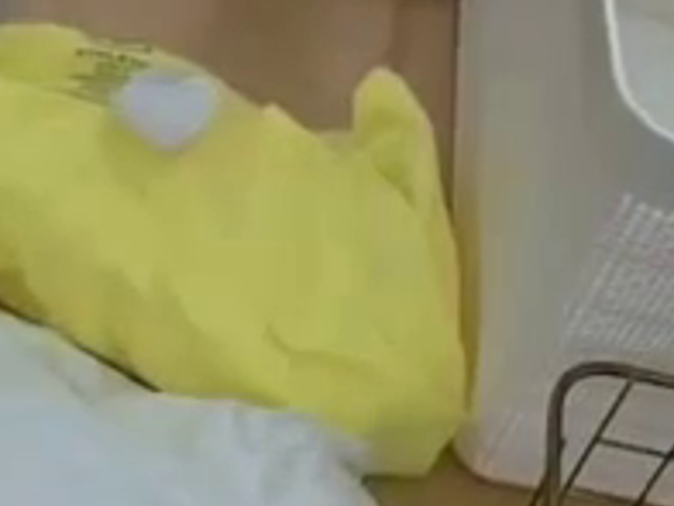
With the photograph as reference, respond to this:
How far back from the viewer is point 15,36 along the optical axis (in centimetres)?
48.5

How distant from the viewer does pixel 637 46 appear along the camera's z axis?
67.4 cm

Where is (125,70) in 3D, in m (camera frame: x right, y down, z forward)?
(-0.084, -0.072, 0.467)

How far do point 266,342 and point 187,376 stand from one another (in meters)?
0.033

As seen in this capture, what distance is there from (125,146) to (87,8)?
18.6cm

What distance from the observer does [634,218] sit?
0.317 metres

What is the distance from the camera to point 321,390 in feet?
1.380

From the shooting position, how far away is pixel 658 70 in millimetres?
664

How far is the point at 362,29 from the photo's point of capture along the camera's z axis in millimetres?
646

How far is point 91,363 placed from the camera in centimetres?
43.8

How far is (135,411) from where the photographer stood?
381 mm

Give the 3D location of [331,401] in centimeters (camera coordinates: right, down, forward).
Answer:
(-0.1, 5.6, 42.0)

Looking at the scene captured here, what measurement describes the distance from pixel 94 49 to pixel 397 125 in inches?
5.05

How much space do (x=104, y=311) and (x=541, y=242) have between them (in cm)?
17.3

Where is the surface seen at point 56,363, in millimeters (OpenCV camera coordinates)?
(-101, 41, 410)

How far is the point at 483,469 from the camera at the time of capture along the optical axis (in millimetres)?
461

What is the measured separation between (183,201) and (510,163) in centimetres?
12.7
